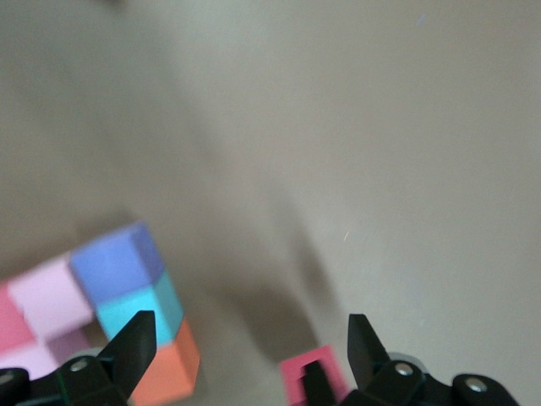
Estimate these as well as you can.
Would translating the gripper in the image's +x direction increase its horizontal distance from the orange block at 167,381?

yes

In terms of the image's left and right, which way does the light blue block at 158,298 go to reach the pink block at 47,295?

left

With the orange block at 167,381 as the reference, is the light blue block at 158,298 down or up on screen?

up

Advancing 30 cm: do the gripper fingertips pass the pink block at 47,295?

yes

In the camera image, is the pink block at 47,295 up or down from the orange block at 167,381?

up

